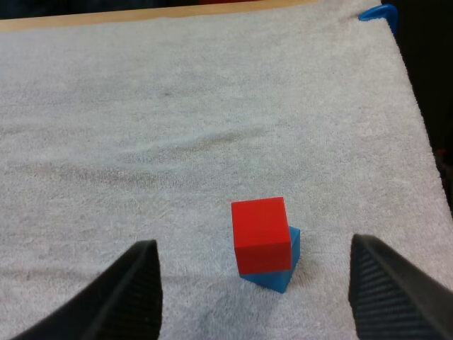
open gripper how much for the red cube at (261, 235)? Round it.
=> 4 centimetres
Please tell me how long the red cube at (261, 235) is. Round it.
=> 5 centimetres
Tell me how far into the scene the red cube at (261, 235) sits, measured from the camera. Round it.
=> 30 centimetres
